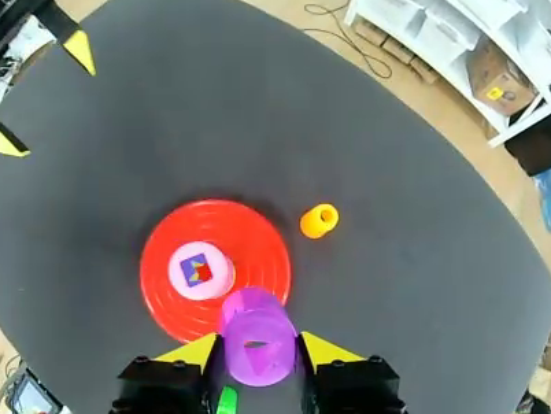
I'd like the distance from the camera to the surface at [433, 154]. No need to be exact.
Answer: about 399 millimetres
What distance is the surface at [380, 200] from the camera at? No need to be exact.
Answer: about 368 millimetres
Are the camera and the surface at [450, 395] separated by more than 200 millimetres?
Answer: yep
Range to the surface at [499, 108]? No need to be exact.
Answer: about 1147 millimetres
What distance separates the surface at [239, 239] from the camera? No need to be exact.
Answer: about 310 millimetres
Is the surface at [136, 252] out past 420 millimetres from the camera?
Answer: nope
